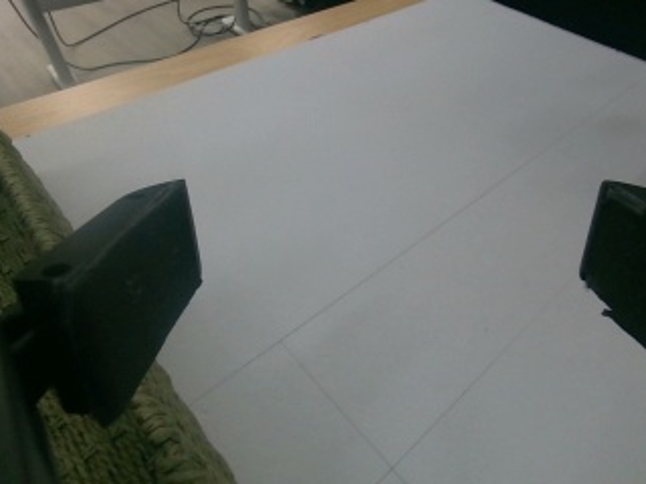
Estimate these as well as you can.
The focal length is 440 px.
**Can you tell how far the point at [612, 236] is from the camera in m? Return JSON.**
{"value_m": 0.080}

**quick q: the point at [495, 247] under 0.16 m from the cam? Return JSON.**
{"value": false}

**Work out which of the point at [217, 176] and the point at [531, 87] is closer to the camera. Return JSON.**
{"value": "point at [217, 176]"}

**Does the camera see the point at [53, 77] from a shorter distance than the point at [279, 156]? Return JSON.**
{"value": false}

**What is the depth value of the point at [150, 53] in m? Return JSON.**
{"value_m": 1.881}

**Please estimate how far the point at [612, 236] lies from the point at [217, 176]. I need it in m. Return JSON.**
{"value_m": 0.314}

